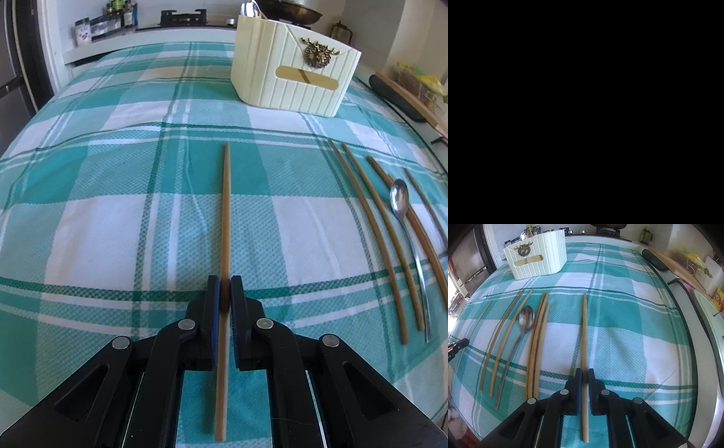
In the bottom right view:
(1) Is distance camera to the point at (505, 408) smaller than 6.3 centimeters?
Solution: Nope
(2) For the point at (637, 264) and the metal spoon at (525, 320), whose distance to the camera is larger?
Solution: The point at (637, 264) is further away.
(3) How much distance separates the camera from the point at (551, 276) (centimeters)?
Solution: 23 centimeters or so.
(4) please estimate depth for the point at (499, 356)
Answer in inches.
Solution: 5 inches, roughly.
